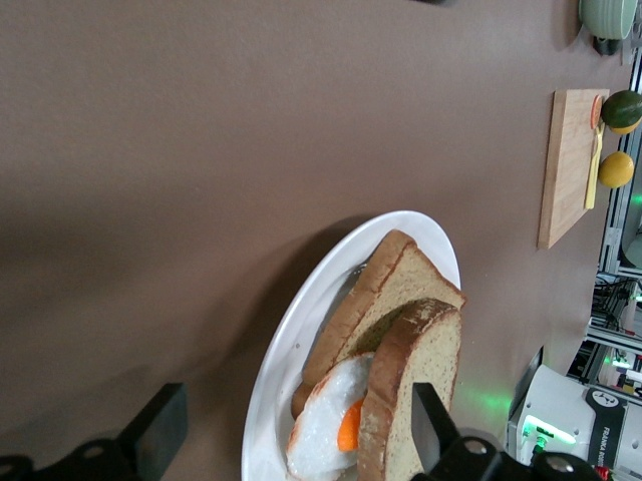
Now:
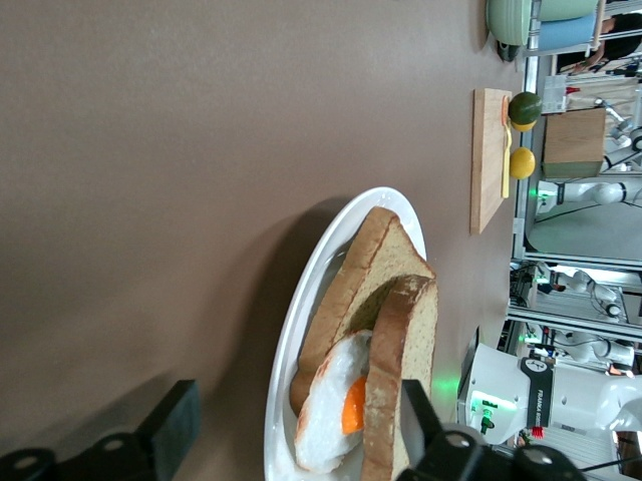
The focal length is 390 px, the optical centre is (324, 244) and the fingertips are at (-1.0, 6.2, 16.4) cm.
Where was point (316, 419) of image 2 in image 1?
[309, 434]
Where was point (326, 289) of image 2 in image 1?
[336, 307]
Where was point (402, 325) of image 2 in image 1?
[403, 355]
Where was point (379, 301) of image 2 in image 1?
[393, 323]
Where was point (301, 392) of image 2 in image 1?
[300, 405]
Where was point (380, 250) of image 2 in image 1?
[393, 274]
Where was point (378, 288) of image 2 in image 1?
[391, 311]
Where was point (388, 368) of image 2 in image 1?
[384, 396]
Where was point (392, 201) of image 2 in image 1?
[416, 224]
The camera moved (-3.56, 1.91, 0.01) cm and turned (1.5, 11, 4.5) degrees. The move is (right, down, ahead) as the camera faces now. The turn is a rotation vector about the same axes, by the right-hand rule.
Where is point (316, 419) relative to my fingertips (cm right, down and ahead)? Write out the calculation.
Match in image 1: (309, 434)
Lens distortion: small
Corrected for the turn = (309, 434) rotated by (-1.5, -11, -4.5) degrees = (248, 455)
Disparity in x = 248 - 316 = -68 px
Pixels from centre = 248 - 324 = -76 px
Depth = (focal length × move right - pixels from centre × move ahead) / disparity = (390 × (-3.56) - (-76) × 0.01) / (-68) = (-1388.4 - (-0.76)) / (-68) = -1387.64 / (-68) = 20.4 cm
Right of the camera = (x - centre x) × depth / focal length = (316 - 324) × 20.4 / 390 = -0.4 cm
Down from the camera = (y - centre y) × depth / focal length = (419 - 244) × 20.4 / 390 = 9.2 cm
From the fingertips = (right, down, depth) - fingertips = (-0.4, 9.2, 20.4) - (-1.0, 6.2, 16.4) = (0.6, 3.0, 4.0) cm
Between the fingers? no
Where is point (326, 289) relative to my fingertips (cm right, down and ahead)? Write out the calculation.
Match in image 1: (336, 307)
Lens distortion: small
Corrected for the turn = (336, 307) rotated by (-1.5, -11, -4.5) degrees = (266, 320)
Disparity in x = 266 - 326 = -60 px
Pixels from centre = 266 - 324 = -58 px
Depth = (focal length × move right - pixels from centre × move ahead) / disparity = (390 × (-3.56) - (-58) × 0.01) / (-60) = (-1388.4 - (-0.58)) / (-60) = -1387.82 / (-60) = 23.1 cm
Right of the camera = (x - centre x) × depth / focal length = (326 - 324) × 23.1 / 390 = 0.1 cm
Down from the camera = (y - centre y) × depth / focal length = (289 - 244) × 23.1 / 390 = 2.7 cm
From the fingertips = (right, down, depth) - fingertips = (0.1, 2.7, 23.1) - (-1.0, 6.2, 16.4) = (1.1, -3.5, 6.7) cm
Between the fingers? no
